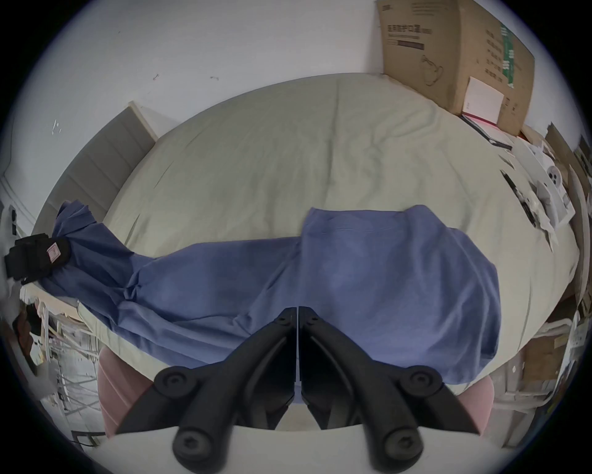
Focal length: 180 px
closer one? the spot at pixel (270, 179) / the spot at pixel (289, 213)
The spot at pixel (289, 213)
The spot at pixel (273, 222) is how far from the camera?
223 millimeters
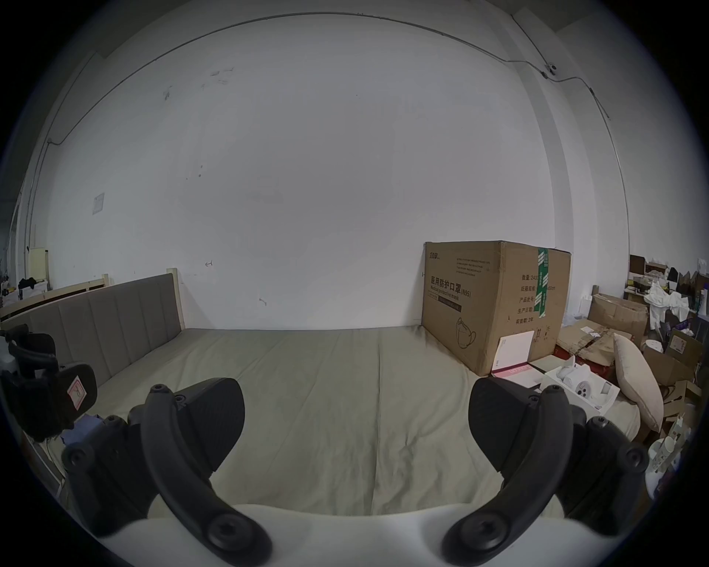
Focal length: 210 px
closer one? the spot at pixel (449, 453) / the spot at pixel (288, 302)
The spot at pixel (449, 453)
The spot at pixel (309, 186) is how far from the camera?
1036 millimeters
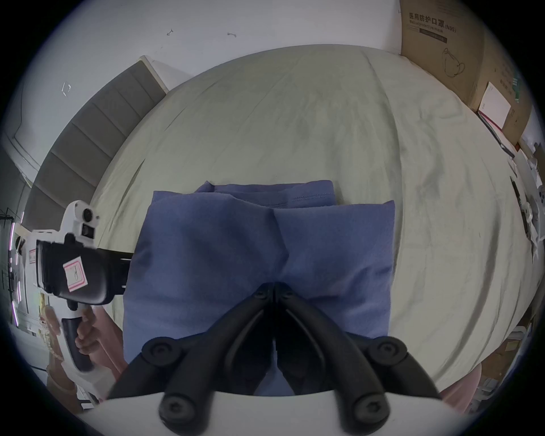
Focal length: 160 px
closer one? the spot at pixel (269, 191) / the spot at pixel (156, 126)
The spot at pixel (269, 191)
The spot at pixel (290, 79) is how far from the camera?
270 millimeters
